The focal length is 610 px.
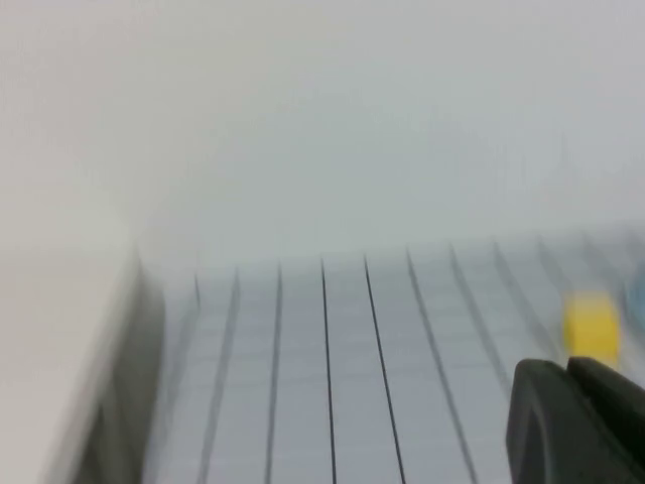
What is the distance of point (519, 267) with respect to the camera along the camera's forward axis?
63.1 centimetres

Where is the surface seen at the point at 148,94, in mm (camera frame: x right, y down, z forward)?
(-174, -152, 610)

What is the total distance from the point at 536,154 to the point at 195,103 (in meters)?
0.362

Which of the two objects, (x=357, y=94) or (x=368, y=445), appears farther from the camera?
(x=357, y=94)

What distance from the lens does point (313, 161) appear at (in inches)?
25.53

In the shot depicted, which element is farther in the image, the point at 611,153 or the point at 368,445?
the point at 611,153

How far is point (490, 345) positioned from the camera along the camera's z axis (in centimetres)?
52.5

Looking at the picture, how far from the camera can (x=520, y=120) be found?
2.104ft

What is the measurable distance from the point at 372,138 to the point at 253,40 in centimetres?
15.4

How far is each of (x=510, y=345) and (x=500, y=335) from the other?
0.015 meters

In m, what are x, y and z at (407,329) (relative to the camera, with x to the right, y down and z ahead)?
(0.075, 0.074, 0.553)

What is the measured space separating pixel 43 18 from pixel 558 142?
1.727 feet

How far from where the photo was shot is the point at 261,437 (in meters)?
0.453

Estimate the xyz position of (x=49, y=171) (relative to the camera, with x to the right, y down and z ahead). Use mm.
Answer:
(-284, -78, 640)

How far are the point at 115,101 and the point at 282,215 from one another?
0.204 m

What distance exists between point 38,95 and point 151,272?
0.709ft

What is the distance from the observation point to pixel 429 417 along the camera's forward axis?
457mm

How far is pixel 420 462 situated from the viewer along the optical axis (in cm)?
42.2

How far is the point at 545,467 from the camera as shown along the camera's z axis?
0.298ft

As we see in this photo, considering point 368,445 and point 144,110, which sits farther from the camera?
point 144,110

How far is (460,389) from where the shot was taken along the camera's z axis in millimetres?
481
